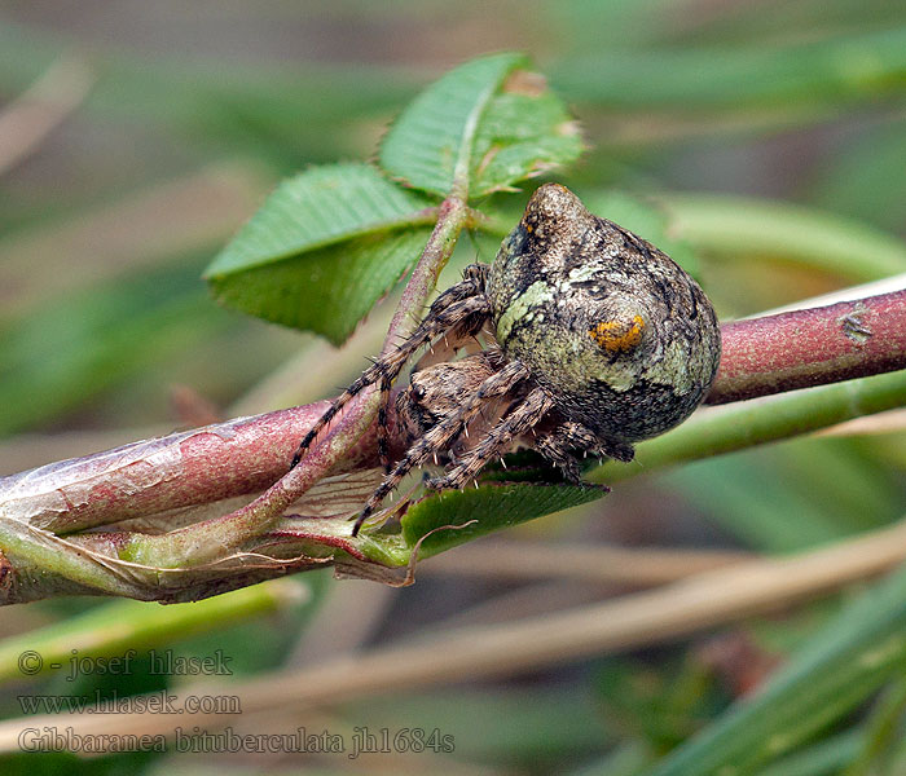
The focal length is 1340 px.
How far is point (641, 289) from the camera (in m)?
0.04
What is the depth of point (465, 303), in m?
0.04
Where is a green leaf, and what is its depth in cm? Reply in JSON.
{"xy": [324, 250], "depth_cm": 3.7}
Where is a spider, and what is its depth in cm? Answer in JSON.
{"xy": [548, 351], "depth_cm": 3.5}
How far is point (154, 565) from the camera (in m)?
0.03
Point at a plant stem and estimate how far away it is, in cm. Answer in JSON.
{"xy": [324, 450], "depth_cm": 3.2}
